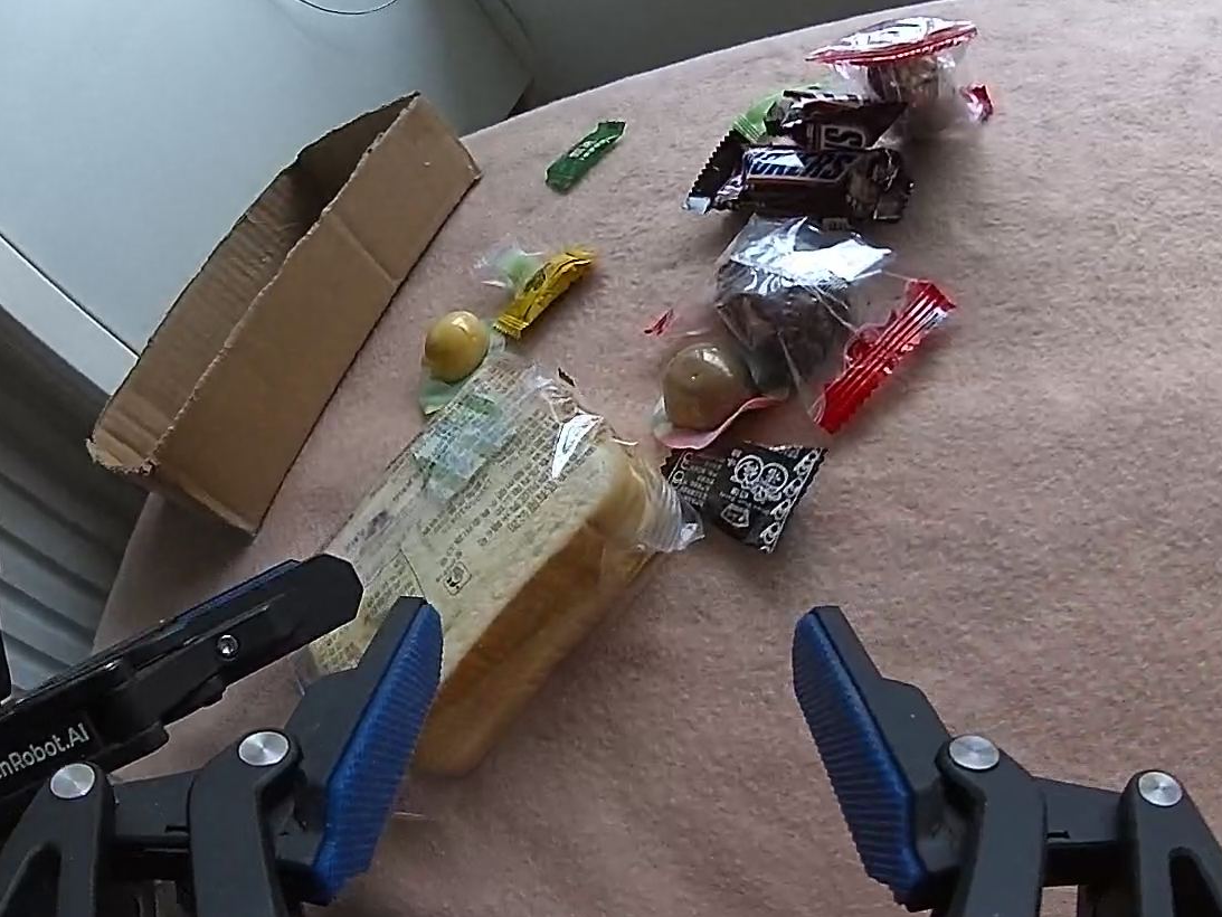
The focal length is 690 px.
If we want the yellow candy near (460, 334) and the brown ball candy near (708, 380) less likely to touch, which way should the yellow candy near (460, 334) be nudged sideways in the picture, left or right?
left
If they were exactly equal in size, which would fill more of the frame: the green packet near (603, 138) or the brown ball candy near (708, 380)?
the brown ball candy
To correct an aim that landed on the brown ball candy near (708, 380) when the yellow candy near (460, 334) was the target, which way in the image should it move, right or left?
left
